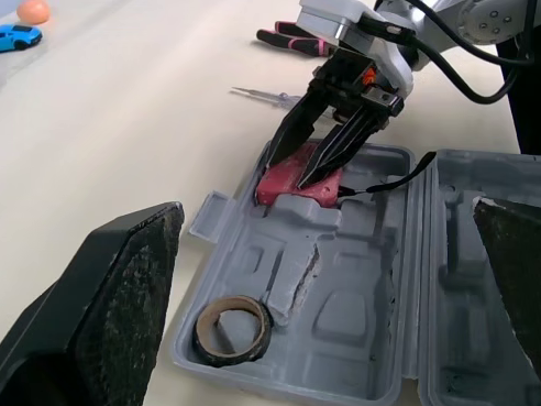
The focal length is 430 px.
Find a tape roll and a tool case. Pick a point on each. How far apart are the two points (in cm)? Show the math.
Tape roll: pixel (218, 359), depth ~ 22.3 cm
Tool case: pixel (377, 287), depth ~ 24.8 cm
Difference in the image plane ~ 9.3 cm
Depth difference = 24.8 - 22.3 = 2.5 cm
Distance = sqrt(difference in the image plane**2 + depth difference**2) = sqrt(9.3**2 + 2.5**2) = 9.6 cm
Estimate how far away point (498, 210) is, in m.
0.090
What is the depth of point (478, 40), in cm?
31.5
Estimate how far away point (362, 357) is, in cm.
21.7
